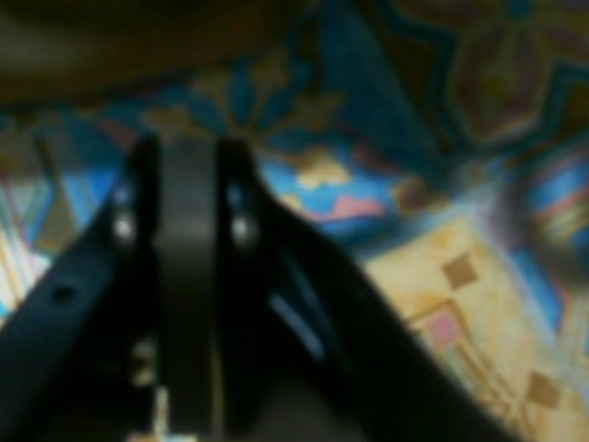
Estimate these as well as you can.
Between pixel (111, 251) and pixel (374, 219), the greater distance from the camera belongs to pixel (374, 219).
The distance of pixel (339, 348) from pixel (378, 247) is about 4.6 in.
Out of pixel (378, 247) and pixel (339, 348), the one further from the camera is pixel (378, 247).
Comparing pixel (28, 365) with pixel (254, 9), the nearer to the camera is pixel (28, 365).
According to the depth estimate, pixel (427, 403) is 2.7 in from the camera.
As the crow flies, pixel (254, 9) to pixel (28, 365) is 6.3 in.
